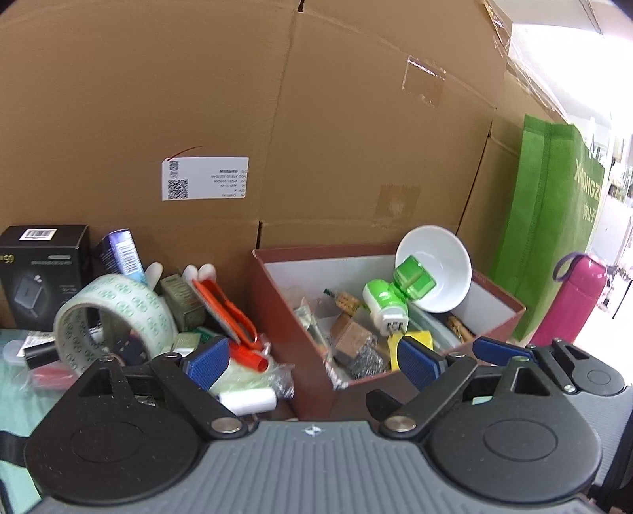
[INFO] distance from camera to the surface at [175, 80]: 18.3 centimeters.
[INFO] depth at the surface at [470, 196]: 40.2 centimeters.
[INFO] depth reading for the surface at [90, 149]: 18.0 centimeters.
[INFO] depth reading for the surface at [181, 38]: 16.4 centimeters.
